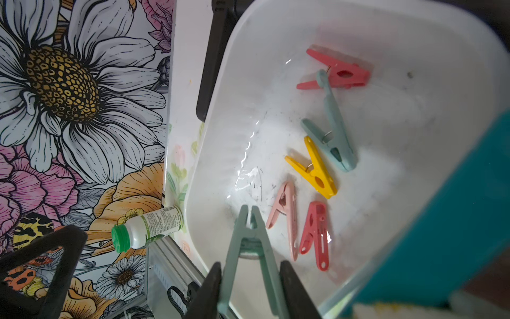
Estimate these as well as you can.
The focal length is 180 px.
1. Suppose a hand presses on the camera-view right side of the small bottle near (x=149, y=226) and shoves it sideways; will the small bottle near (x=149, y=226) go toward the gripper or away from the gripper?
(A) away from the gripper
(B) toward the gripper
(A)
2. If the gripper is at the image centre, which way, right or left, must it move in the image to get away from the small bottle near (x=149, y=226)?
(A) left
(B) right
(B)
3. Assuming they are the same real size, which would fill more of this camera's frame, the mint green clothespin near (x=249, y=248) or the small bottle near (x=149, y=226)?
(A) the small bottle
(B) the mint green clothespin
(B)
